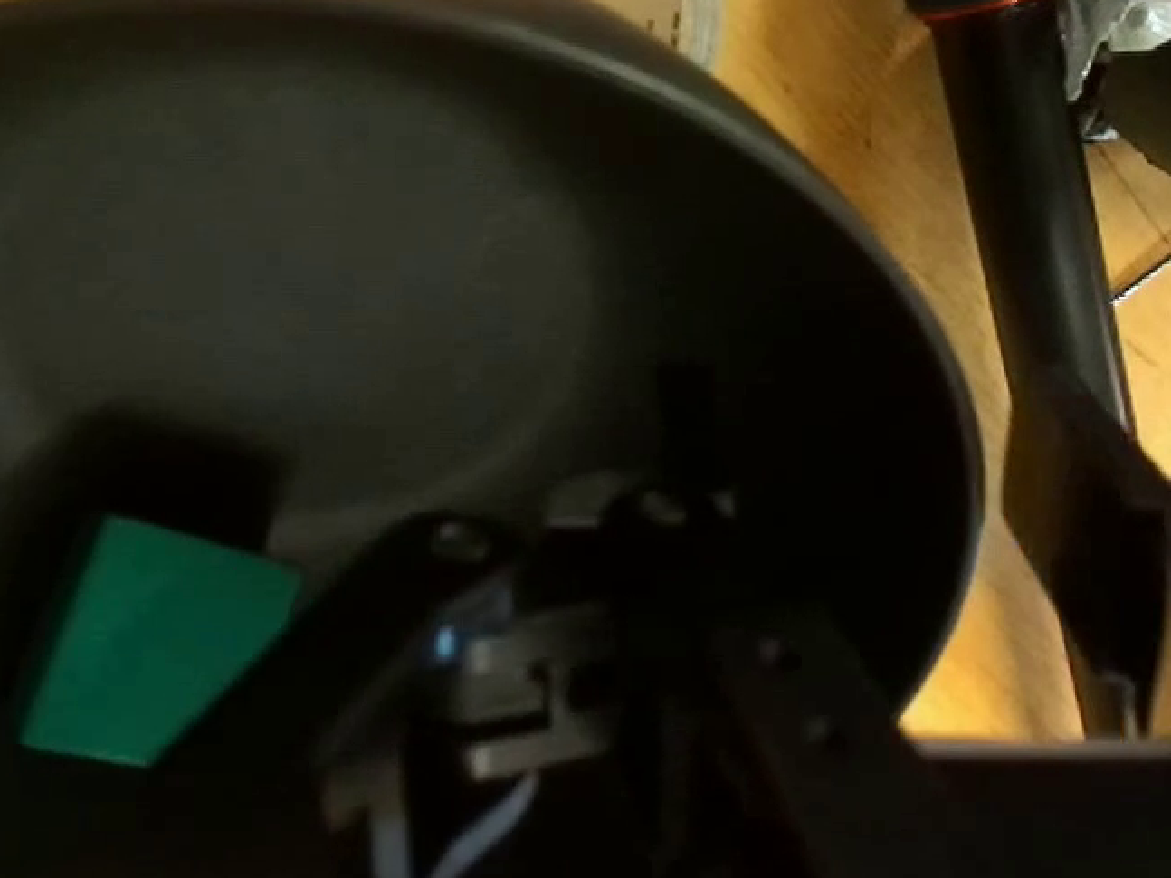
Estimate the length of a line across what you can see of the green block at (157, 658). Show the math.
True size ≈ 3.4 cm
Edges: (122, 767), (198, 537)
Apparent size = √((198 - 122)² + (767 - 537)²) = 242 px
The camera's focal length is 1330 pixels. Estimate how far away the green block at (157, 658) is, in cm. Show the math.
Distance = focal length × true size / apparent size = 1330 × 3.4 / 242 = 18.7 cm
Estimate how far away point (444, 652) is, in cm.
10.4
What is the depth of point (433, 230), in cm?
20.0
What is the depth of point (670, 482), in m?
0.131
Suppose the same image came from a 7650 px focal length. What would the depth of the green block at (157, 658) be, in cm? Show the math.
Distance = focal length × true size / apparent size = 7650 × 3.4 / 242 = 107.5 cm
